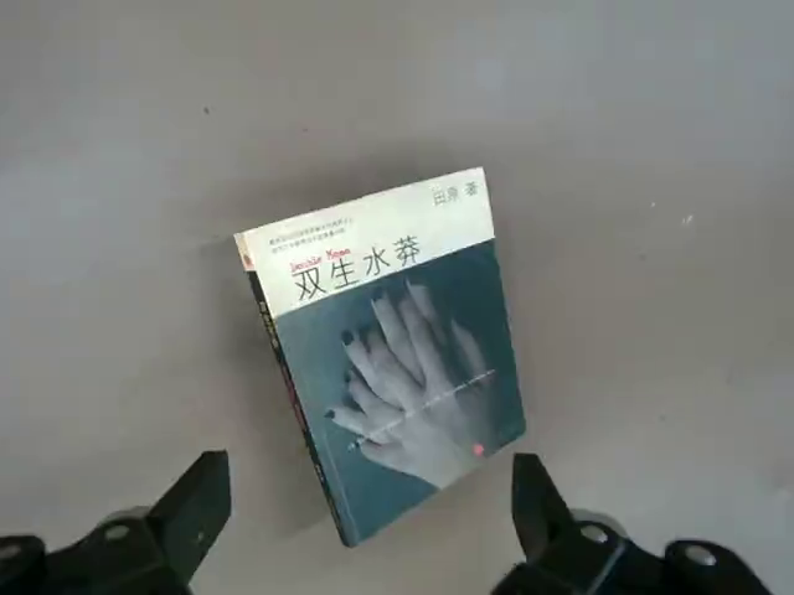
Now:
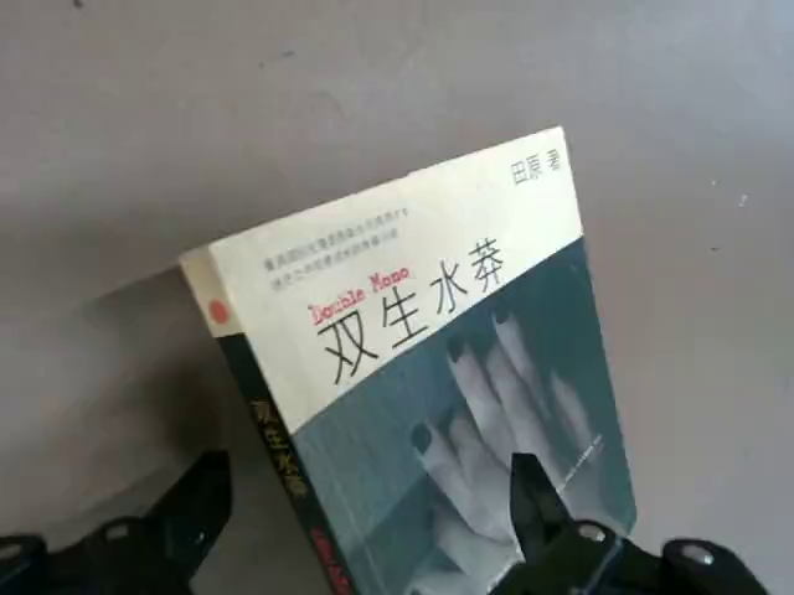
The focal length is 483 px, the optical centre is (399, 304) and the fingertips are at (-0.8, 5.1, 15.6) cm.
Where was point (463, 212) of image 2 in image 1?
[392, 220]
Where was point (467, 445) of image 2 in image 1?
[377, 348]
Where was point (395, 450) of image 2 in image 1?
[329, 339]
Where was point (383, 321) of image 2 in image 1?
[331, 274]
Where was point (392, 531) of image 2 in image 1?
[322, 376]
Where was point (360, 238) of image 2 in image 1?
[322, 232]
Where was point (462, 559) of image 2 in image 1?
[364, 405]
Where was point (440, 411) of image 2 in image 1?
[361, 326]
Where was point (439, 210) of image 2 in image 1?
[375, 218]
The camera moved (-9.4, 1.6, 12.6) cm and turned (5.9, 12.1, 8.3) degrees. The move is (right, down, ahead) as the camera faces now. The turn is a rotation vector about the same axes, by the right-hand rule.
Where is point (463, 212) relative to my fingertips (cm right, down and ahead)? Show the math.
Same point in image 1: (392, 220)
Lens distortion: small
Without the rotation = (392, 220) rotated by (-5.9, -12.1, -8.3) degrees = (280, 278)
Disparity in x = 280 - 463 = -183 px
Pixels from centre = 280 - 399 = -119 px
Depth = (focal length * move right - pixels from centre * move ahead) / disparity = (483 * (-9.4) - (-119) * 12.6) / (-183) = (-4540.2 - (-1499.4)) / (-183) = -3040.8 / (-183) = 16.6 cm
Right of the camera = (x - centre x) * depth / focal length = (463 - 399) * 16.6 / 483 = 2.2 cm
Down from the camera = (y - centre y) * depth / focal length = (212 - 304) * 16.6 / 483 = -3.2 cm
From the fingertips = (right, down, depth) - fingertips = (2.2, -3.2, 16.6) - (-0.8, 5.1, 15.6) = (3.0, -8.3, 1.0) cm
Between the fingers? no
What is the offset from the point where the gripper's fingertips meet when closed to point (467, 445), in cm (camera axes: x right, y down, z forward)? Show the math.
Same point in image 1: (377, 348)
Lens distortion: small
Without the rotation = (377, 348) rotated by (-5.9, -12.1, -8.3) degrees = (282, 412)
Disparity in x = 282 - 467 = -185 px
Pixels from centre = 282 - 399 = -117 px
Depth = (focal length * move right - pixels from centre * move ahead) / disparity = (483 * (-9.4) - (-117) * 12.6) / (-185) = (-4540.2 - (-1474.2)) / (-185) = -3066 / (-185) = 16.6 cm
Right of the camera = (x - centre x) * depth / focal length = (467 - 399) * 16.6 / 483 = 2.3 cm
Down from the camera = (y - centre y) * depth / focal length = (445 - 304) * 16.6 / 483 = 4.8 cm
From the fingertips = (right, down, depth) - fingertips = (2.3, 4.8, 16.6) - (-0.8, 5.1, 15.6) = (3.1, -0.3, 1.0) cm
Between the fingers? maybe
